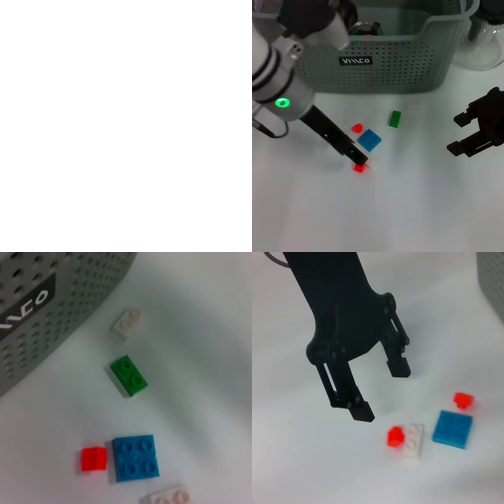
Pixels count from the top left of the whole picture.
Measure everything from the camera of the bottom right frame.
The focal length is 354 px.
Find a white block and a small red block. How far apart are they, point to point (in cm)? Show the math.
White block: pixel (415, 439), depth ~ 34.3 cm
Small red block: pixel (396, 436), depth ~ 34.2 cm
Offset across the image ~ 1.8 cm
Depth offset = 34.3 - 34.2 = 0.1 cm
Total distance = sqrt(offset across the image**2 + depth offset**2) = sqrt(1.8**2 + 0.1**2) = 1.8 cm
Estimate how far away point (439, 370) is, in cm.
38.1
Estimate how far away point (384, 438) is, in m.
0.355
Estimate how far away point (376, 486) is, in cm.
33.2
